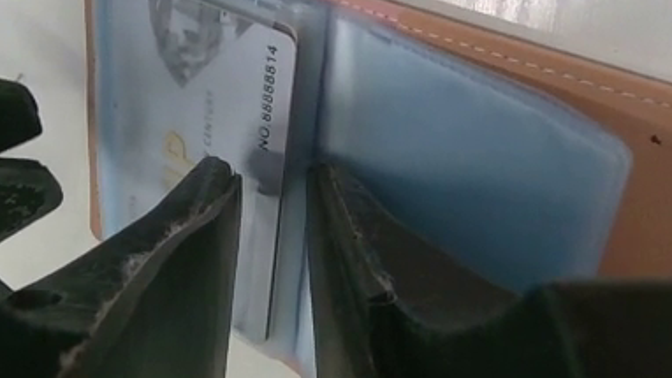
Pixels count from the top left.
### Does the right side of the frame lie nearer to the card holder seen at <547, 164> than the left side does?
yes

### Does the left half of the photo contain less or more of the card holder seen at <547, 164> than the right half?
less

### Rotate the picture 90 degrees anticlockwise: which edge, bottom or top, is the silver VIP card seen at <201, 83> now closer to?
bottom

